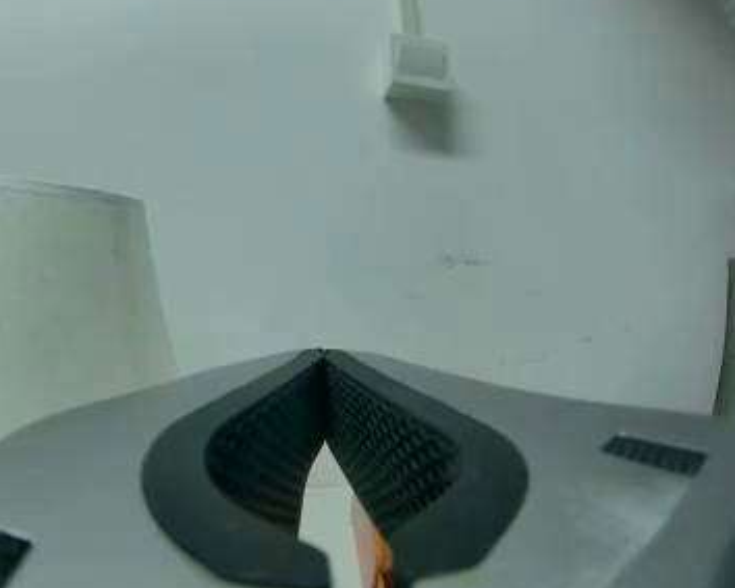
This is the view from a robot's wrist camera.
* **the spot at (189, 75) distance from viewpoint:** 12.3 in
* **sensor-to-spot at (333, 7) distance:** 13.4 in
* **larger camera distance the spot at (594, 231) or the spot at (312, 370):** The spot at (594, 231)
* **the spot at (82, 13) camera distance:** 9.6 in
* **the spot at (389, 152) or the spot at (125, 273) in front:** The spot at (125, 273)
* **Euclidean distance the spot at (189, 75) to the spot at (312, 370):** 17.1 in
